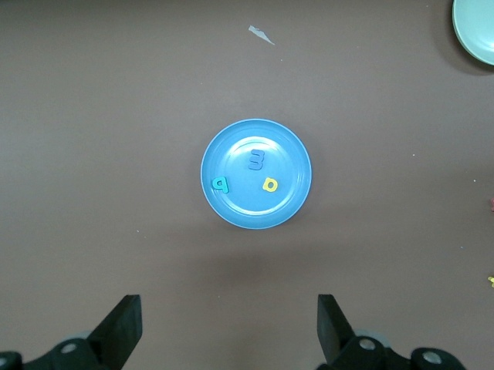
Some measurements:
Q: is the blue plate thinner than 0.5 meters across
Return a boolean.
A: true
